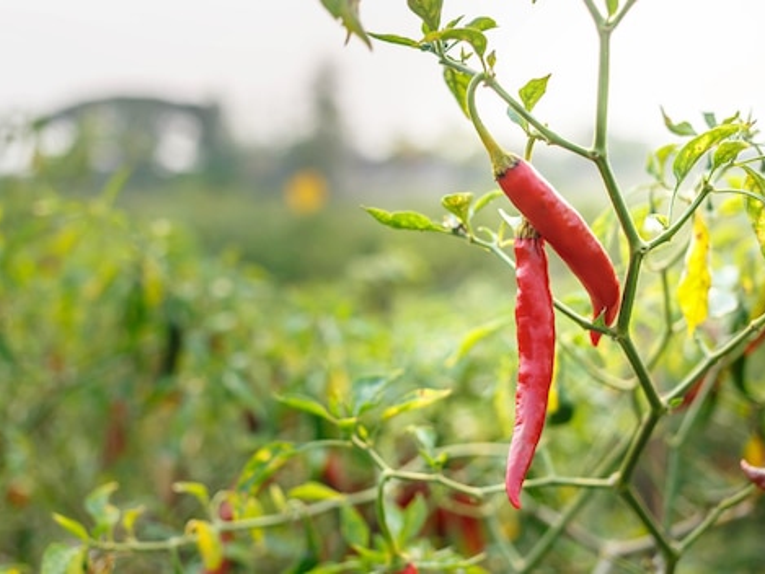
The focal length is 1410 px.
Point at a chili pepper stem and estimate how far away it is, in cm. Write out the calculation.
Position in the image: (485, 134)
Edge pixels: (470, 79), (503, 173)
Apparent size = sqrt((503 - 470)^2 + (173 - 79)^2) = 100 px
Real size ≈ 3.5 cm
Distance from the camera = focal length * real size / apparent size = 1410 * 3.5 / 100 = 49.4 cm
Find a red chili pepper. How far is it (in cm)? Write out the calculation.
Position in the image: (529, 357)
Edge pixels: (519, 504), (535, 234)
Apparent size = sqrt((535 - 519)^2 + (504 - 234)^2) = 270 px
Real size ≈ 9.7 cm
Distance from the camera = focal length * real size / apparent size = 1410 * 9.7 / 270 = 50.7 cm
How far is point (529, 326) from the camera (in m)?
0.50
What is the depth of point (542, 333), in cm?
50.3
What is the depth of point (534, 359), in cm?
50.8
